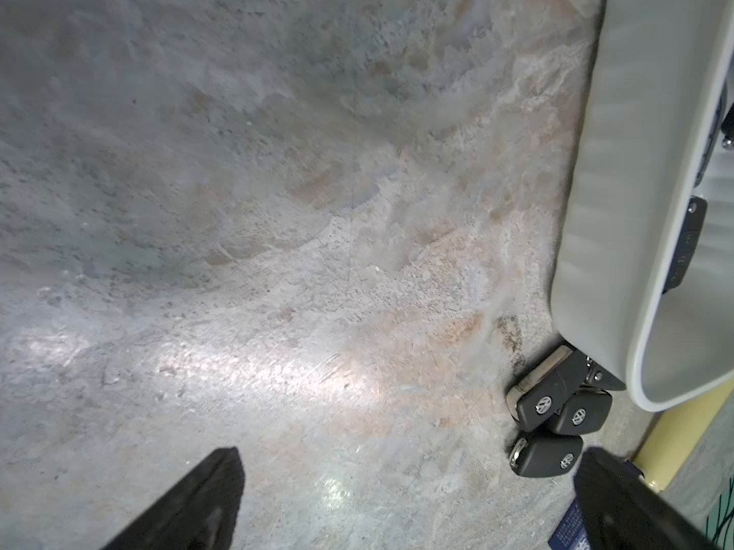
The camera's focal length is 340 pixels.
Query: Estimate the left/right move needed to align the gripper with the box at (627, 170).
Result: right 10.3 centimeters
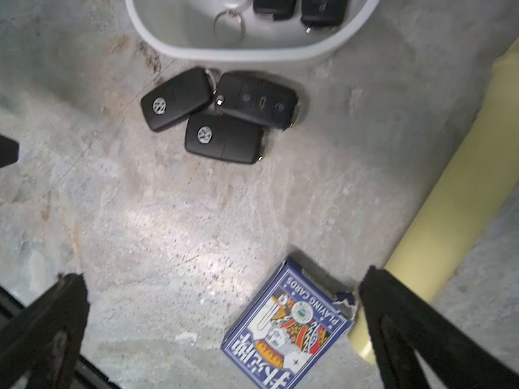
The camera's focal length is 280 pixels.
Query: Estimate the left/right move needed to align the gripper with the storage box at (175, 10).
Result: left 4.1 centimeters
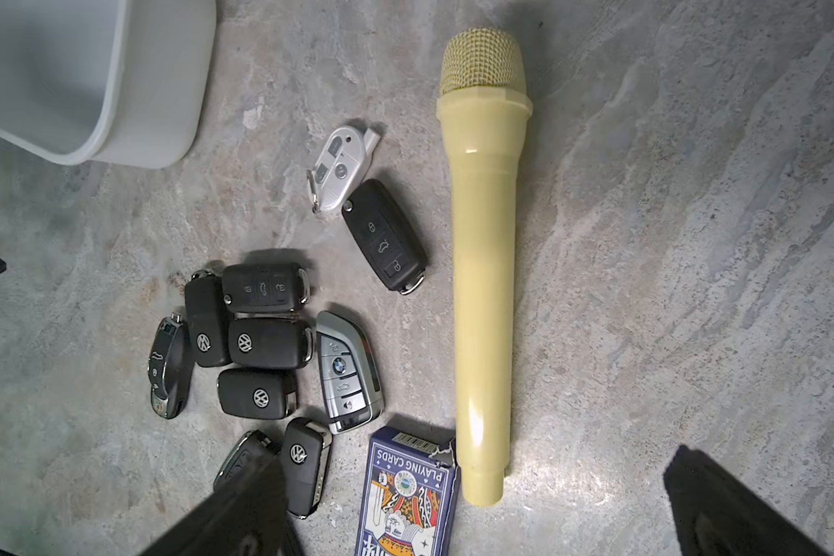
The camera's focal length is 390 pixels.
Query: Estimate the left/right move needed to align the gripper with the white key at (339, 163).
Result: left 8.7 centimeters
